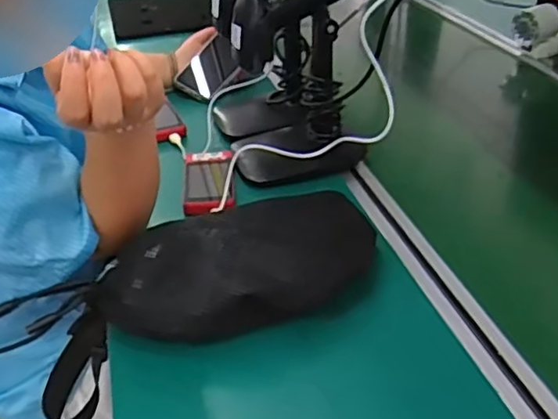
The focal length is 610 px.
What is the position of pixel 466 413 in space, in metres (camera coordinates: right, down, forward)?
(0.147, 0.160, 0.485)

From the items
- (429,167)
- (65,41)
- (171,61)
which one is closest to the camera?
(65,41)

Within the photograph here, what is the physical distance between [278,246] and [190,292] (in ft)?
0.291

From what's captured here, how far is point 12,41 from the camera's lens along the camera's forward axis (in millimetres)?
620

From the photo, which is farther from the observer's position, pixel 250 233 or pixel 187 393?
pixel 250 233

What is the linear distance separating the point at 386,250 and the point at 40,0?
1.439 ft

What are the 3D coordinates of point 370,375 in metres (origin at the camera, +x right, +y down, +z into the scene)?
(0.077, 0.139, 0.517)

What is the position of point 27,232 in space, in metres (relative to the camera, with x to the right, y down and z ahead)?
(-0.224, 0.020, 0.536)

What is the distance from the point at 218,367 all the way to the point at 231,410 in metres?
0.041

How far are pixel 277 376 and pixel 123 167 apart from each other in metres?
0.224

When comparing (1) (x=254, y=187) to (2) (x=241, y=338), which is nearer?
(2) (x=241, y=338)

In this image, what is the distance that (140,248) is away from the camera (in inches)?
21.84

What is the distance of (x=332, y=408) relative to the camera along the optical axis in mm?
497

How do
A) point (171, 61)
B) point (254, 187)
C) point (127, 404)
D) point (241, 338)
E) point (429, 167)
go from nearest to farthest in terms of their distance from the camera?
1. point (127, 404)
2. point (241, 338)
3. point (254, 187)
4. point (171, 61)
5. point (429, 167)

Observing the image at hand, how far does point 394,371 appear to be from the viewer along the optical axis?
51.8 centimetres

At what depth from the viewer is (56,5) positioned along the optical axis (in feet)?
2.045

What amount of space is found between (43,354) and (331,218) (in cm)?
39.2

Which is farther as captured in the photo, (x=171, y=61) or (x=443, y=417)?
(x=171, y=61)

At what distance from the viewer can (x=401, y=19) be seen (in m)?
1.649

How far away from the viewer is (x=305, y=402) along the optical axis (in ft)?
1.644

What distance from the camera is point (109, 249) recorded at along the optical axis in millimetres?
605

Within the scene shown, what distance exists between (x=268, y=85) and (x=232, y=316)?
54.8 cm

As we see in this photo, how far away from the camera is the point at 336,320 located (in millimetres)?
553
